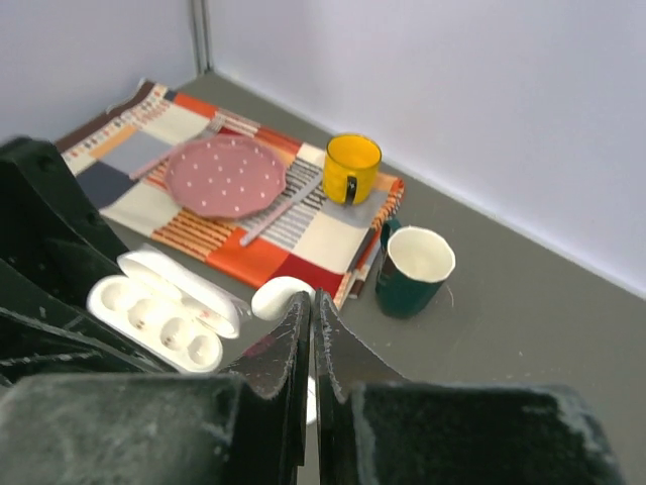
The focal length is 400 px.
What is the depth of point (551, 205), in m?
0.659
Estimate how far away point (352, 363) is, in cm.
8.3
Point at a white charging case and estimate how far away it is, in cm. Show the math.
Location: (174, 312)
Opposite edges: (116, 274), (220, 342)
Apparent size = sqrt((220 - 116)^2 + (342 - 274)^2) = 124 px
Actual size ≈ 5.9 cm
Depth = focal length * actual size / apparent size = 400 * 5.9 / 124 = 19.0 cm
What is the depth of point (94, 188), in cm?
61.5
